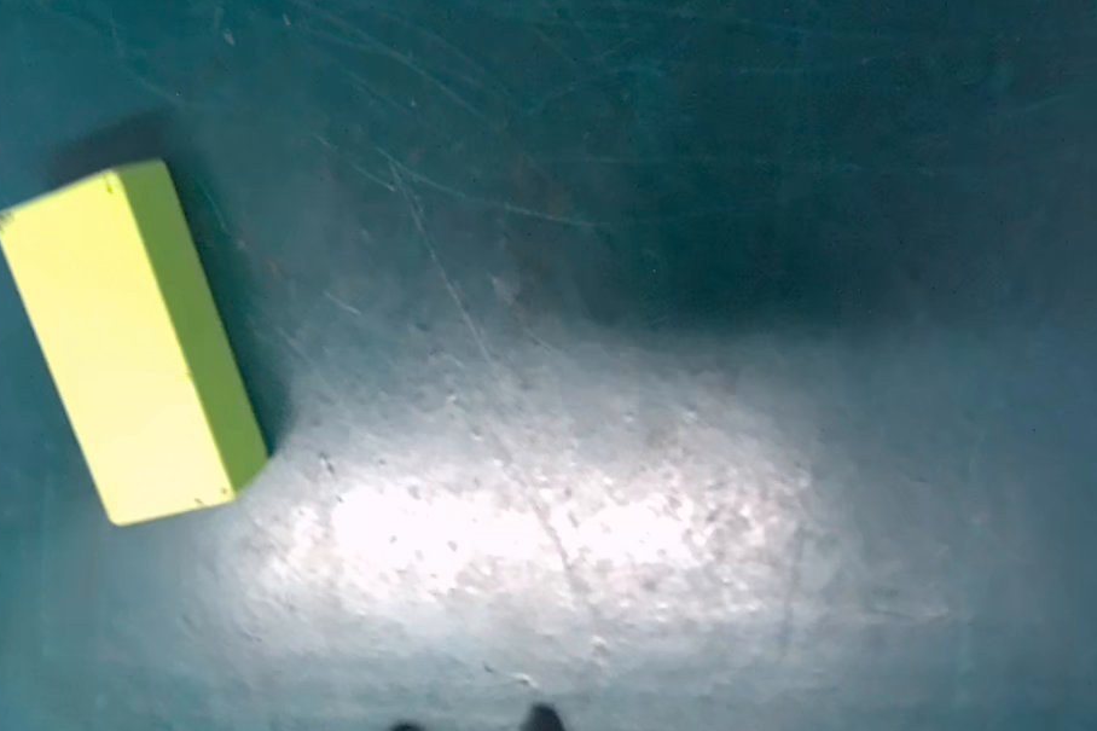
**A hand reaching in from which edge of the photo is more likely to knock the lime bar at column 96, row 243, right or left?
(A) right
(B) left**
B

**Which half, bottom or top, does the lime bar occupy after the frame is given a three-quarter turn anticlockwise?
(A) bottom
(B) top**
B

